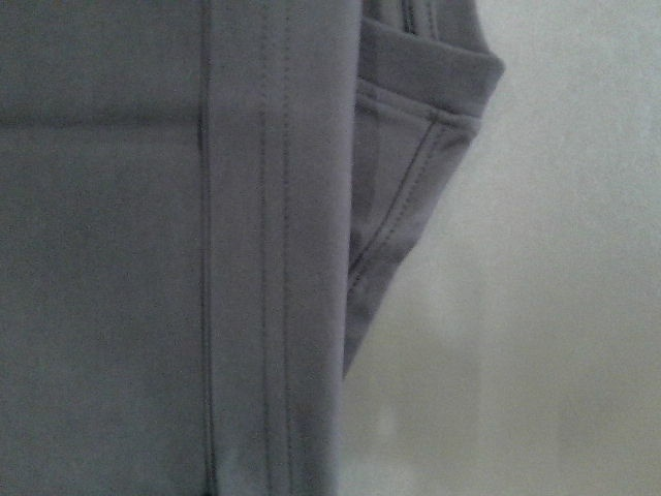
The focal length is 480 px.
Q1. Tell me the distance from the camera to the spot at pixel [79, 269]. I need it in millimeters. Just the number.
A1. 143

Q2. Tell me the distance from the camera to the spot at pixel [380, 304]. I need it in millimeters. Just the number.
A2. 150

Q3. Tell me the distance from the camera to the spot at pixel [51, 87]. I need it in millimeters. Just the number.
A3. 136

